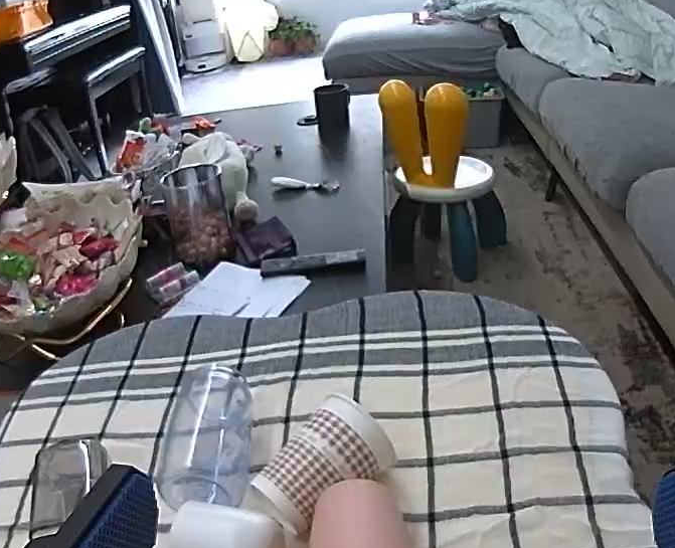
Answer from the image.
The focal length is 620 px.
1. Which is closest to the camera between point (281, 431) and point (523, 180)?
point (281, 431)
2. I'm trying to figure out if point (399, 234) or point (193, 211) is closer to the camera. Which?
point (193, 211)
3. Point (167, 355) — depth?
0.62 metres
4. please estimate depth for point (481, 74)
2.37 metres
5. What's the camera depth reading for point (206, 128)?
1.60 metres
